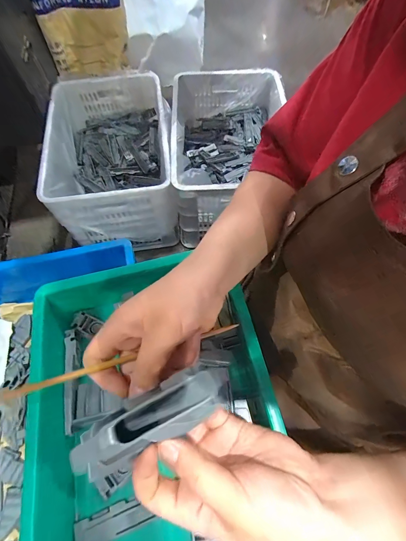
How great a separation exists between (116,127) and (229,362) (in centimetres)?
98.4

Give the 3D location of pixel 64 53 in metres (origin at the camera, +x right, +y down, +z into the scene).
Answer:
(-0.489, -0.767, 0.963)

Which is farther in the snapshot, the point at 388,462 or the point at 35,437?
the point at 35,437

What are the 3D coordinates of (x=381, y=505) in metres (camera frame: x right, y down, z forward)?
(0.118, 0.155, 0.180)

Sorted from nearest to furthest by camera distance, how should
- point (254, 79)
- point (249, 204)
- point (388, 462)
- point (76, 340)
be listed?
point (388, 462)
point (249, 204)
point (76, 340)
point (254, 79)

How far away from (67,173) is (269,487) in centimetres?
96.0

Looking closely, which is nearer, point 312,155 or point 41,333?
point 312,155

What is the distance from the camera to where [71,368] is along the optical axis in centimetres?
36.5

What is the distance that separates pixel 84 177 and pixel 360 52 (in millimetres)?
897

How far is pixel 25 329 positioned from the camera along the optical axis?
820 mm

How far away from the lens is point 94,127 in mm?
1021

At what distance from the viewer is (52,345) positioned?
0.335 metres

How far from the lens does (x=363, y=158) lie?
191 millimetres

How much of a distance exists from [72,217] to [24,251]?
32.6 cm

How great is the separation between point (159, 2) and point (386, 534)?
150.1 cm

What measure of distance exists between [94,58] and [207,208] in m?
0.747

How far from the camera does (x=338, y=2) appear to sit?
1597mm

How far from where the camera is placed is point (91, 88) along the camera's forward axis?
36.66 inches

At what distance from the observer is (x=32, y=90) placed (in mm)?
913

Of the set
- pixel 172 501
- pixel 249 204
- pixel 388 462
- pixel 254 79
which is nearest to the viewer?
pixel 172 501

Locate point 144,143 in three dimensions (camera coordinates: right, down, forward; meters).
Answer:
(-0.211, -0.458, 0.980)

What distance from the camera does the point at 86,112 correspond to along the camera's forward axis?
3.290ft

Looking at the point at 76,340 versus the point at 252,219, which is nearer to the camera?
the point at 252,219
